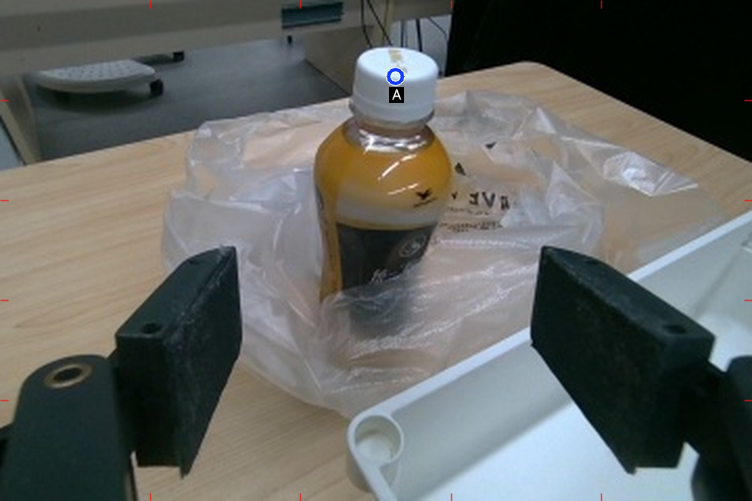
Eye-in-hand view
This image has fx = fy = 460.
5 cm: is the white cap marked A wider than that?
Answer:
nope
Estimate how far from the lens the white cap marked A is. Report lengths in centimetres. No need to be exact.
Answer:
15 cm
